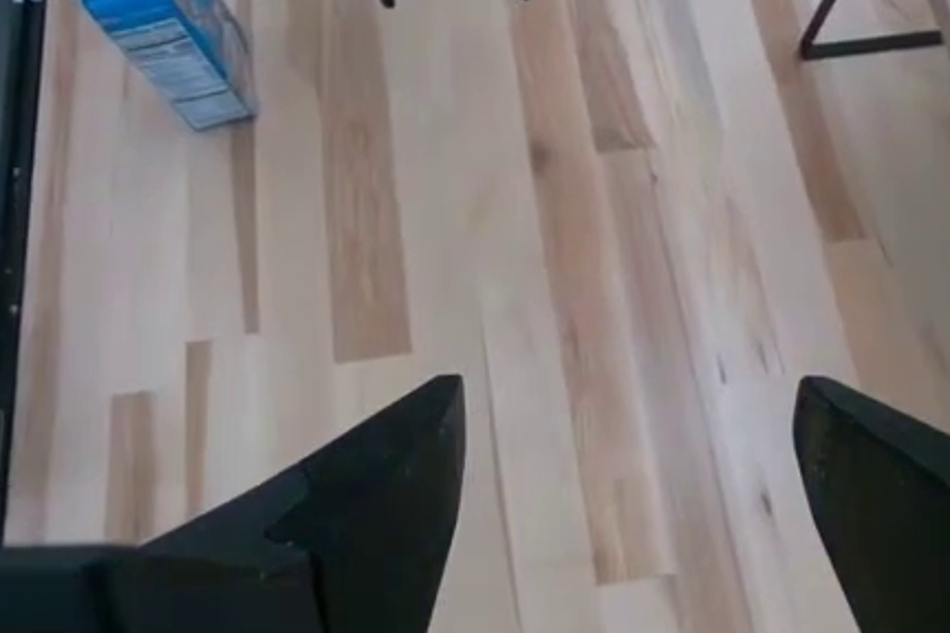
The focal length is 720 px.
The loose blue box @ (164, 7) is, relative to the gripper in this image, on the left.
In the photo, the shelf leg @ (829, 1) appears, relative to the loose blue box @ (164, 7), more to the right.
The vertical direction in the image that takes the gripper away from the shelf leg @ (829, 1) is down.
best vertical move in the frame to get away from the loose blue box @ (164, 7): down
